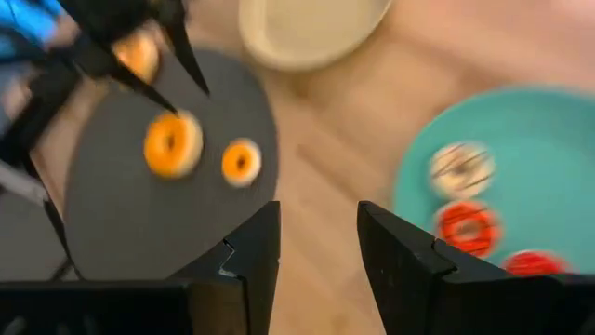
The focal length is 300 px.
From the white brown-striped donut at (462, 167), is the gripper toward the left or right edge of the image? Left
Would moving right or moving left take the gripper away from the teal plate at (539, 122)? Left
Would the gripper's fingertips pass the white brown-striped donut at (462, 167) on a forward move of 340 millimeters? Yes
